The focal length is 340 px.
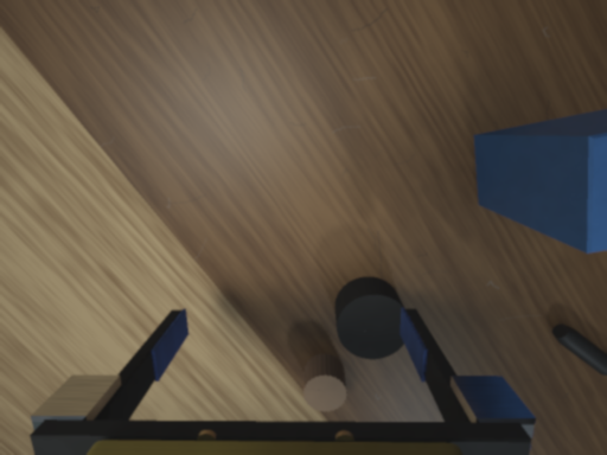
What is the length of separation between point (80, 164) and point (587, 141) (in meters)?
0.215

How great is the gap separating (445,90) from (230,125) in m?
0.105

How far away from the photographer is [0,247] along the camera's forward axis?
0.195 m

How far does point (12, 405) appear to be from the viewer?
22.5 centimetres

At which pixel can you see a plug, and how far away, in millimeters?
(581, 347), 183 millimeters

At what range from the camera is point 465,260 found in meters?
0.185

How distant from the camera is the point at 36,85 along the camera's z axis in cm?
17.1

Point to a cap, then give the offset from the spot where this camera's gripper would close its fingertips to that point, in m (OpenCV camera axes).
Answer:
(369,318), offset (0.038, 0.002, 0.012)

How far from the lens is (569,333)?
183 millimetres

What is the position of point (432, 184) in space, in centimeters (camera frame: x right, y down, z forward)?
(6.6, -2.2, 17.5)

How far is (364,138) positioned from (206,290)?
121mm

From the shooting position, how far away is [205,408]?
219 mm

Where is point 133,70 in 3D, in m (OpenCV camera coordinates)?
(-0.082, -0.076, 0.167)

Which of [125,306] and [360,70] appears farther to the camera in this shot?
[125,306]

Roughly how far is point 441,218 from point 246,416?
171 mm

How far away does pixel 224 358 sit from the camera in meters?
0.209

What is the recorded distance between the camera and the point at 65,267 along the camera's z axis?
0.197 meters

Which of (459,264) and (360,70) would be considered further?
(459,264)

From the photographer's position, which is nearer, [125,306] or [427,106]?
[427,106]
